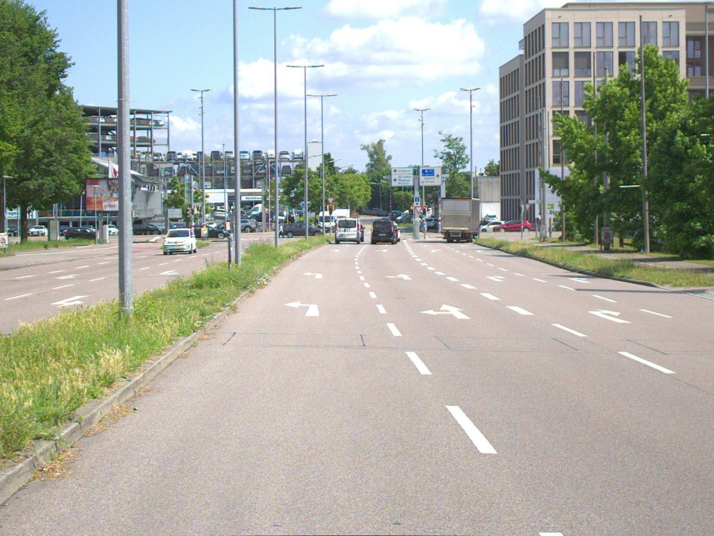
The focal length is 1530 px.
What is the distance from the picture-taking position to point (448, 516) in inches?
319

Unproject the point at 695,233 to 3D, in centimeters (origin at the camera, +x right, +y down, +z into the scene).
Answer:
(1450, -147, 6559)

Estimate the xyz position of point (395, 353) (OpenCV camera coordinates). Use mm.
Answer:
(491, 1076, 19390)

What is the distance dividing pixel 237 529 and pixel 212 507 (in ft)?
2.34

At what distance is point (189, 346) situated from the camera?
18681 mm

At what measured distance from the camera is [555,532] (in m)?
7.75

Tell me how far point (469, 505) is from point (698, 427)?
4.49m

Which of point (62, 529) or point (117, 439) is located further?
point (117, 439)

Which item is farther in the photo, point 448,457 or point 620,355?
point 620,355

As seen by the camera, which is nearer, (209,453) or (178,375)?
(209,453)

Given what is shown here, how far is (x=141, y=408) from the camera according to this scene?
12.8 meters

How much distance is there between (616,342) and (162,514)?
14.9 m

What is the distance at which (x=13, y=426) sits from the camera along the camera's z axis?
30.7ft

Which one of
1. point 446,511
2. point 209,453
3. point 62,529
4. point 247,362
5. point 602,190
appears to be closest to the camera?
point 62,529

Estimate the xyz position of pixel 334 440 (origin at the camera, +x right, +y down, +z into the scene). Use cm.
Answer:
(-17, 124, 1109)

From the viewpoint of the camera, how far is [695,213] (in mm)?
64120

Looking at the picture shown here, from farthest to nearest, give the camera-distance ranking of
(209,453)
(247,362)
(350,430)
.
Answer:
(247,362)
(350,430)
(209,453)

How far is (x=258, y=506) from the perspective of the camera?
27.2ft

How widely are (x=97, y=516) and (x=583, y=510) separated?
105 inches

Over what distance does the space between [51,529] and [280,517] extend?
1201 millimetres

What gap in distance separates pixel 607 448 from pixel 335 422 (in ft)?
7.70

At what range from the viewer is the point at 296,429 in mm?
11727

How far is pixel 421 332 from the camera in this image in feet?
77.5
